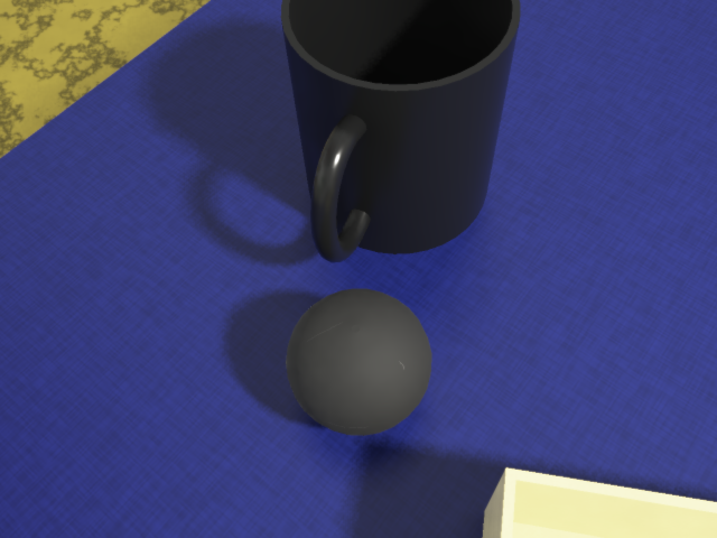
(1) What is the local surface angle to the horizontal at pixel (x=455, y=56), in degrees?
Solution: 90
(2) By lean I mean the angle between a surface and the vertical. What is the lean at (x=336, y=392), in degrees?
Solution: 40
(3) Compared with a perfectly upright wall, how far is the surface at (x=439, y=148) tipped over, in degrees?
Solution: 0
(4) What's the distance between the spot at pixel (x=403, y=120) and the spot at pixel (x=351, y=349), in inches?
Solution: 3.3
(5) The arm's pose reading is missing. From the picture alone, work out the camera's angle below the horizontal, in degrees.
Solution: 59
